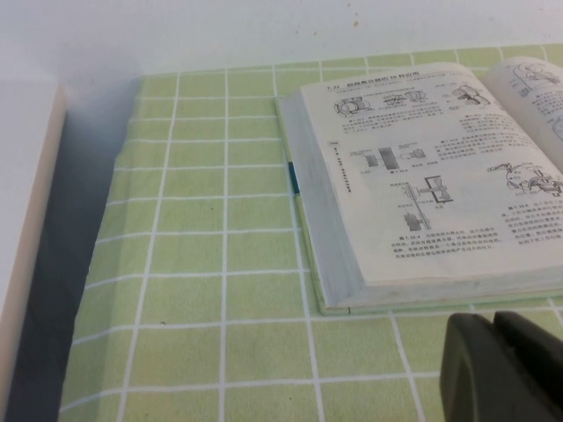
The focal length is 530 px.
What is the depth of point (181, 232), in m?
0.376
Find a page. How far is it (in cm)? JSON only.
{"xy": [449, 193], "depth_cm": 37.6}
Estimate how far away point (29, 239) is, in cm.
37.6
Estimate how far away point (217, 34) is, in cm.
54.6
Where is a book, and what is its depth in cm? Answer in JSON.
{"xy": [427, 166], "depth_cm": 40.3}
